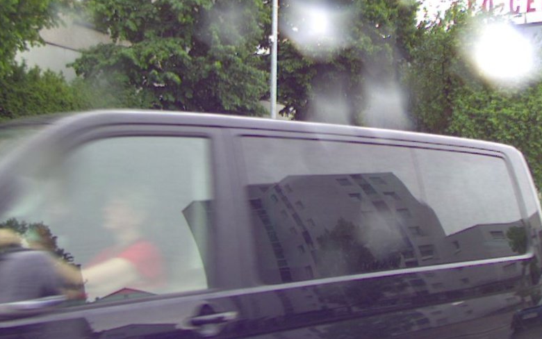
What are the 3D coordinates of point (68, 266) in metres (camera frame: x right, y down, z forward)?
(-0.96, 0.44, 3.19)

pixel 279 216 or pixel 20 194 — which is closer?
pixel 20 194

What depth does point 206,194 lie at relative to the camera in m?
2.65

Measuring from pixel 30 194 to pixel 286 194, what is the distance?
0.95 metres

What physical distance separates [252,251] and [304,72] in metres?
24.2

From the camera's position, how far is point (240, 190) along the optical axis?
8.86 ft

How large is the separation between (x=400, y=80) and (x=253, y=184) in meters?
29.9

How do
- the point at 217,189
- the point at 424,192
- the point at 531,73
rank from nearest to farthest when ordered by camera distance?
the point at 217,189
the point at 424,192
the point at 531,73

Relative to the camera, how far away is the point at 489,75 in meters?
28.7

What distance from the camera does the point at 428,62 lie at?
29.8 meters

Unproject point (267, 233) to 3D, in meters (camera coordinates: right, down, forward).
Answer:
(-0.02, 0.24, 2.69)

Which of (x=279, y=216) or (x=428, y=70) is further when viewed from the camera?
(x=428, y=70)

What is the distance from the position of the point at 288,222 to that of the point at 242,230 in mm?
176

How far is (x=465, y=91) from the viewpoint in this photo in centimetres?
2821

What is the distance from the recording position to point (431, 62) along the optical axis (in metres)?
32.3

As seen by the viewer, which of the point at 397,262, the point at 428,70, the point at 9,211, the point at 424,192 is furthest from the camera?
the point at 428,70

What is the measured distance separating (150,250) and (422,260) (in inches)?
56.1

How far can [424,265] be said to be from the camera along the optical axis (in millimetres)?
3373

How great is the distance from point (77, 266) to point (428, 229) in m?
1.73

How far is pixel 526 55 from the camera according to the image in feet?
90.9

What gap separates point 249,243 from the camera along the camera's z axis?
2641 millimetres

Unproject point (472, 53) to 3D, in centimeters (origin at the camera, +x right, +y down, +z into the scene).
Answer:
(809, -449, 2888)

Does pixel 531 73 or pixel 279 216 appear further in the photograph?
pixel 531 73
